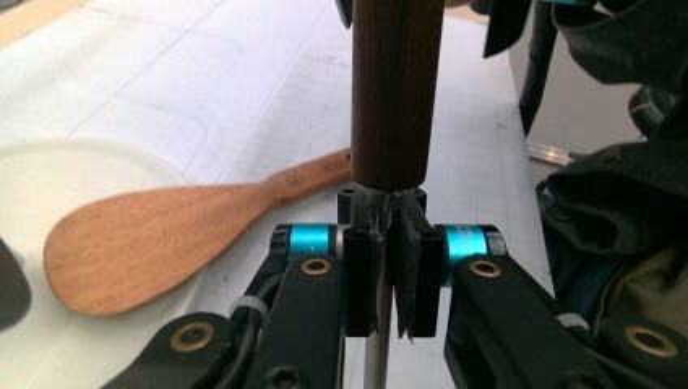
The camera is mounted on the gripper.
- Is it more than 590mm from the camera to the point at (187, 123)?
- no
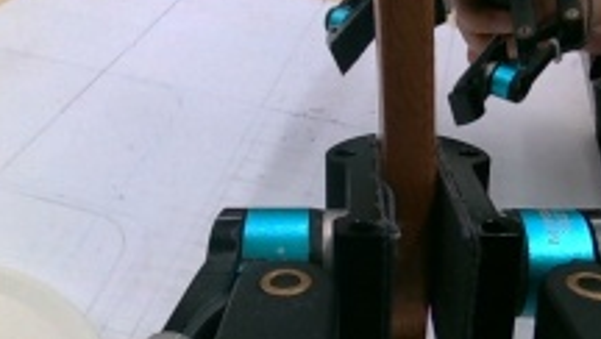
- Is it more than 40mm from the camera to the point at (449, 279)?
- yes
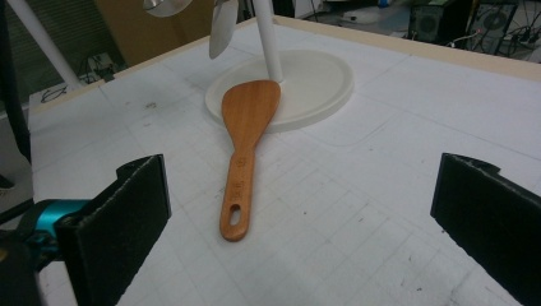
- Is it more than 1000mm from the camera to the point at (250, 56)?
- no
